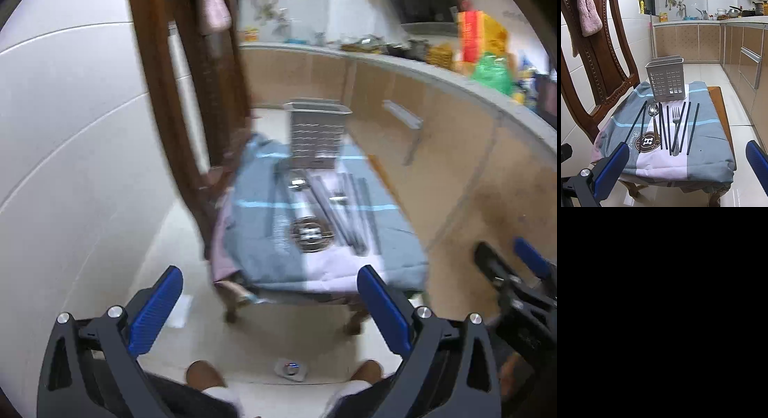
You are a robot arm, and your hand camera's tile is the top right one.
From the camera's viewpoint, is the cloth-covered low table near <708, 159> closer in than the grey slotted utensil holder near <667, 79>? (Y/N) Y
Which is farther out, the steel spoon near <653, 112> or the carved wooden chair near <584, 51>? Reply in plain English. Ranking the steel spoon near <653, 112> and the carved wooden chair near <584, 51> by depth, the farther comes out as the steel spoon.
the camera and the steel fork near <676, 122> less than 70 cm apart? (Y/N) Y
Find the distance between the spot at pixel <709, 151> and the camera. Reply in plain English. The spot at pixel <709, 151> lies at roughly 31.5 cm from the camera.
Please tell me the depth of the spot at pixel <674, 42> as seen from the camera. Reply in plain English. In this image, the depth of the spot at pixel <674, 42> is roughly 227.5 cm.
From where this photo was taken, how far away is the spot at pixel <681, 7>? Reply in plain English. Relative to the camera, the spot at pixel <681, 7> sits at a depth of 228.4 cm.
